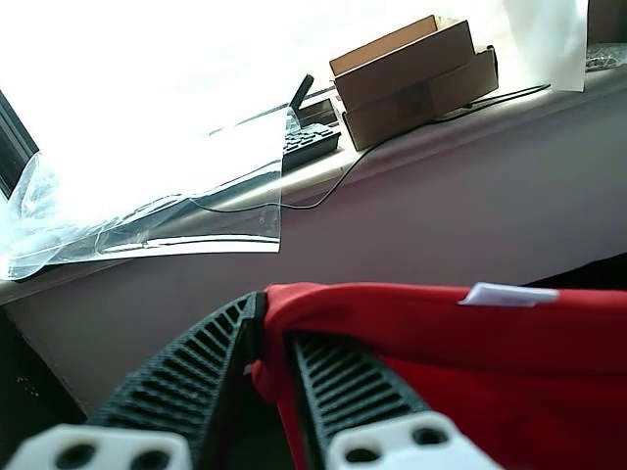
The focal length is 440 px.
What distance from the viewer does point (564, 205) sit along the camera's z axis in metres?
0.53

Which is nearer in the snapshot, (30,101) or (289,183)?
(289,183)

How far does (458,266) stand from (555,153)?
17.0cm

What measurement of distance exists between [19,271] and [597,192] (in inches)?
27.96

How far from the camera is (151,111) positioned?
0.77 m

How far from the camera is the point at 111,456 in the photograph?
68 mm

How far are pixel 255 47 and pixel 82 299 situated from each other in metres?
0.47

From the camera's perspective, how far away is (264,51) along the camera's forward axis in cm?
73.7

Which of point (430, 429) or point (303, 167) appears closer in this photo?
point (430, 429)

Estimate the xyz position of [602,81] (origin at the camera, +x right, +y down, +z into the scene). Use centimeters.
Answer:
(31.6, -15.6, 47.1)

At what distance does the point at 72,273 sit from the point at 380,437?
0.58 meters

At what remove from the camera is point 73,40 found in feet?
2.35

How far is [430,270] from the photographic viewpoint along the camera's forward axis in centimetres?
56.3

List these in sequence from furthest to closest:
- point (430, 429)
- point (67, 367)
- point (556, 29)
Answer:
point (67, 367) → point (556, 29) → point (430, 429)

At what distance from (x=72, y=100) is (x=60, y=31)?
0.351 ft

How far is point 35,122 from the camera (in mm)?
762

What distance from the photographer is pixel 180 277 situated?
1.894 ft

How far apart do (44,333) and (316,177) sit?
43.1 cm

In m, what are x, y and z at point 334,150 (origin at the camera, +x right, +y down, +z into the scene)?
(0.041, -0.102, 0.578)

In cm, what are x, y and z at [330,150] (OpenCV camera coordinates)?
(3.6, -10.2, 57.7)

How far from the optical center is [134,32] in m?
0.72

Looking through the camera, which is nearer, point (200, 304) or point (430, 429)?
point (430, 429)

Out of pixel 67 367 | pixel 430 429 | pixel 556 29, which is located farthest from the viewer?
pixel 67 367
